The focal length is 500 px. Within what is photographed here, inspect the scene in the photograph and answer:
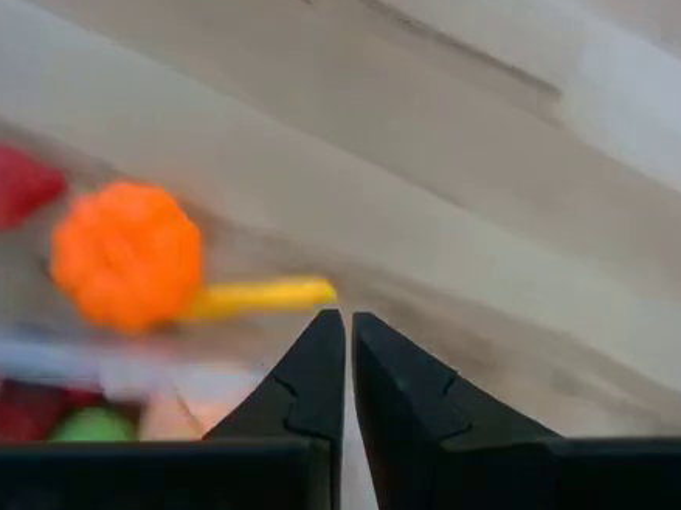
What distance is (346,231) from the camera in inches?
8.21

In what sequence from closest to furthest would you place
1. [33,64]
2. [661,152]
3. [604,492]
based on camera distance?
1. [604,492]
2. [33,64]
3. [661,152]

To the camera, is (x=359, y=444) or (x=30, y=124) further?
(x=359, y=444)

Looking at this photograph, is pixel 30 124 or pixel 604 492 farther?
pixel 30 124

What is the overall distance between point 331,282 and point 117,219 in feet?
0.288

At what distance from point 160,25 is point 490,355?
0.627 ft

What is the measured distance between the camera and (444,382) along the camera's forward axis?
0.242 ft

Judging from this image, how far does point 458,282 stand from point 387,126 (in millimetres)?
72

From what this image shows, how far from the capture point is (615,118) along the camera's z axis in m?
0.209

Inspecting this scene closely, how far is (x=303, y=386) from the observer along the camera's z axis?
0.071 metres

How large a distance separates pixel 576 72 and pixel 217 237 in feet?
0.517

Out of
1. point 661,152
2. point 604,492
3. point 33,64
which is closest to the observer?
point 604,492

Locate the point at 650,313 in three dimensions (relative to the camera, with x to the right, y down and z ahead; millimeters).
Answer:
(135, 26, 227)

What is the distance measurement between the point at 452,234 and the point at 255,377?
10.2 cm

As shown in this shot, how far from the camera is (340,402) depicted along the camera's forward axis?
68 millimetres

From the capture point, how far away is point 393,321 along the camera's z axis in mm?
218

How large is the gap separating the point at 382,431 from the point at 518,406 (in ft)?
0.552

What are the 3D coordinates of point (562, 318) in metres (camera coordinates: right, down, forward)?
(0.095, 0.027, 0.224)

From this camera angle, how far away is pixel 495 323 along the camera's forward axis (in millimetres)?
222

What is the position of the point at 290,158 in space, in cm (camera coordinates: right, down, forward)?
(-2.0, -3.8, 20.1)

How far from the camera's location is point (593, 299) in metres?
0.224

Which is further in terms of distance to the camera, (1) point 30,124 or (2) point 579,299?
(2) point 579,299

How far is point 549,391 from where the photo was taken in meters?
0.231
